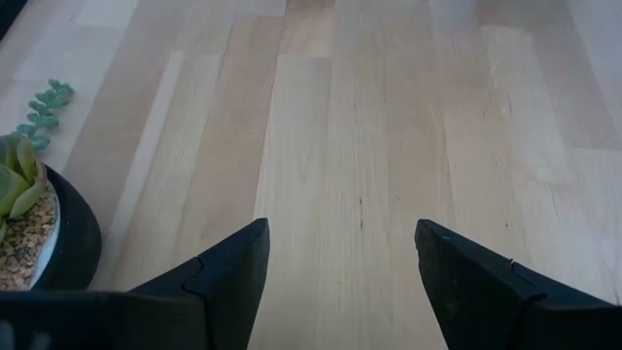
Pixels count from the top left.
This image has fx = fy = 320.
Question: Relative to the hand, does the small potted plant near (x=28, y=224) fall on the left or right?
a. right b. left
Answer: b

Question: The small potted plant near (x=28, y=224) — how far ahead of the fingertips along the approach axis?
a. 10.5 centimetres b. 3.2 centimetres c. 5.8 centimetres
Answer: b

